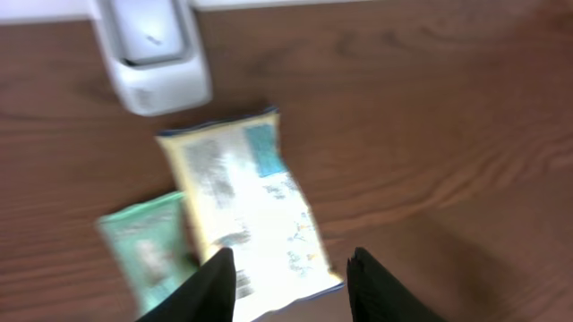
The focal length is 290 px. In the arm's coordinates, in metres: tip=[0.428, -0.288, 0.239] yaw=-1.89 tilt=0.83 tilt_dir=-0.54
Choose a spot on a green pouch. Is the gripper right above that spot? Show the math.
Green pouch: pixel (141, 229)
Where the gripper would land: (236, 264)
Offset right in the picture ≈ -0.094 m
Offset up in the picture ≈ 0.031 m
Picture right, in the arm's axes = (cos(yaw), sin(yaw)) = (cos(-1.89), sin(-1.89)) = (-0.314, -0.949)
Picture up, in the arm's axes = (-sin(yaw), cos(yaw)) = (0.949, -0.314)
Move = offset right × picture right + offset up × picture up = -0.094 × (-0.314, -0.949) + 0.031 × (0.949, -0.314) = (0.059, 0.079) m
New position = tip + move = (0.428, -0.288) + (0.059, 0.079) = (0.487, -0.209) m
Length of the move = √(0.059² + 0.079²) = 0.099 m
Lined up (within 0.02 m)? 0.099 ≥ 0.02, so no
